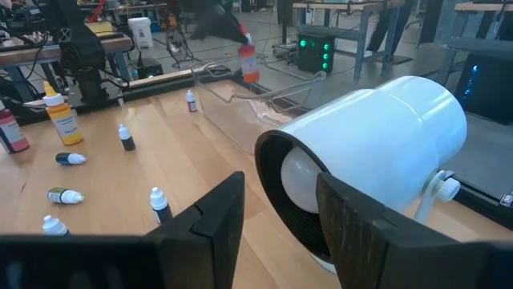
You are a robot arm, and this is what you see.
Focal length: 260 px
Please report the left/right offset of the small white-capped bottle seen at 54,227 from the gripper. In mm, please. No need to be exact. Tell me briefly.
Probably 216 millimetres left.
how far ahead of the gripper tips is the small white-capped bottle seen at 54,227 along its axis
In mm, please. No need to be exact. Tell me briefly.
Approximately 118 millimetres.
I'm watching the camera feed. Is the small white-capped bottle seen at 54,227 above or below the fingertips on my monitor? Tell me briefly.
In the picture, the small white-capped bottle seen at 54,227 is below the fingertips.
